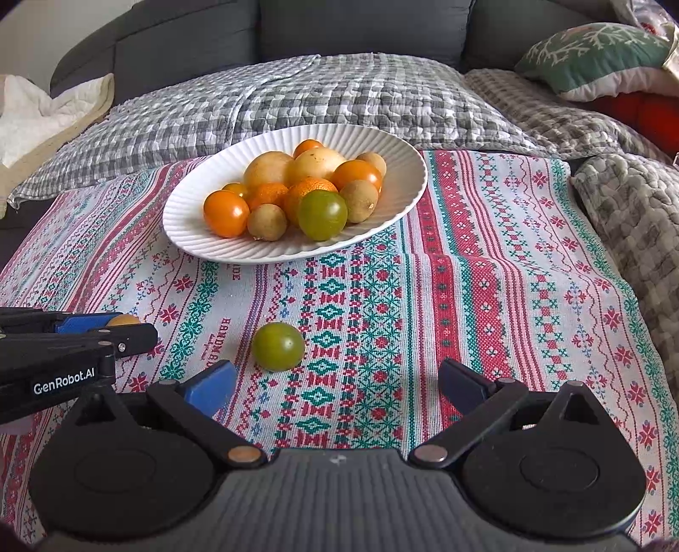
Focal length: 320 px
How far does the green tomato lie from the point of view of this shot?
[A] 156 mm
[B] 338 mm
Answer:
[A]
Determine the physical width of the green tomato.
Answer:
29 mm.
